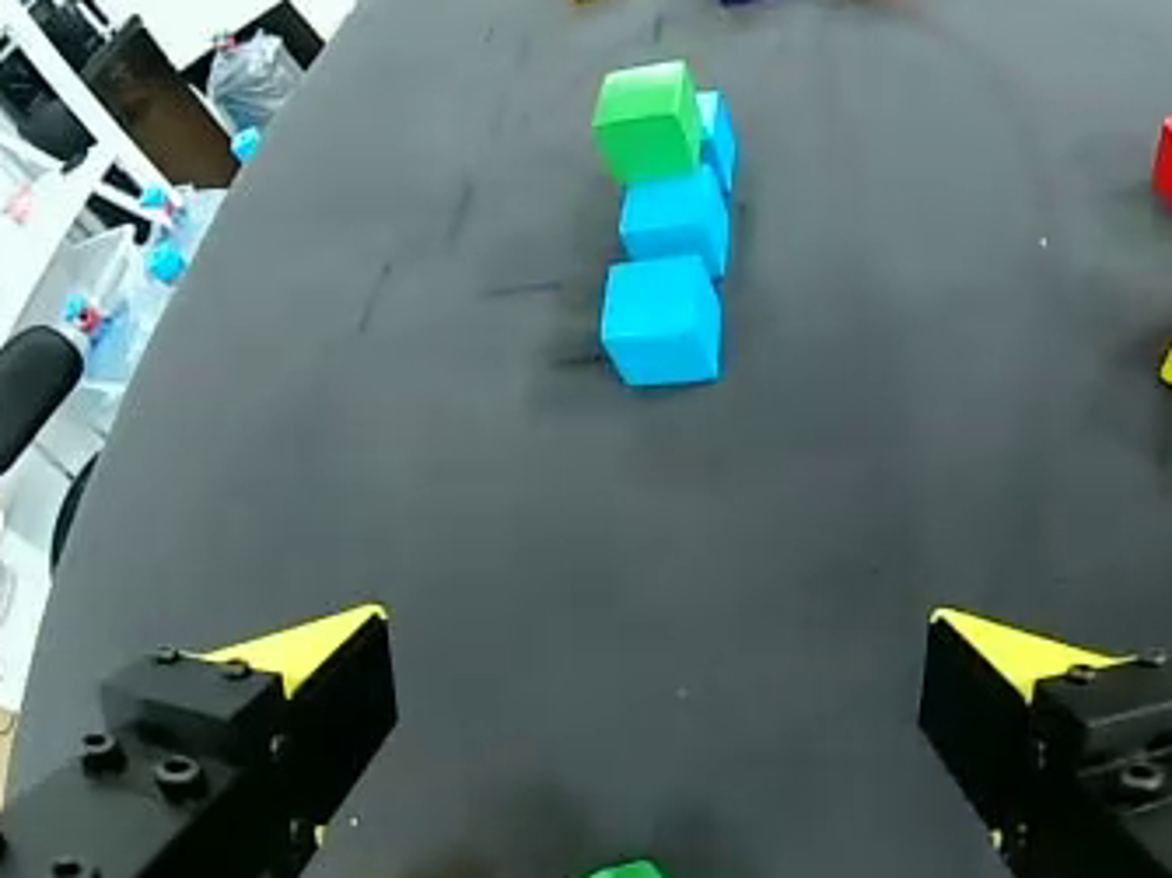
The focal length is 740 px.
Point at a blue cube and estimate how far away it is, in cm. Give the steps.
Position in the image: (662, 302)
Edge pixels: (661, 260), (661, 383)
Size in pixels = 383 − 260 = 123 px
True size ≈ 3.9 cm
Depth = focal length × true size ÷ size in pixels = 740 × 3.9 ÷ 123 = 23.5 cm
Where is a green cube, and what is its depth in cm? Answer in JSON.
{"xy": [645, 106], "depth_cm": 23.4}
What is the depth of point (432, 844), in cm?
17.3
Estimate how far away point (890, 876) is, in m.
0.14
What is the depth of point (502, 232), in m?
0.31
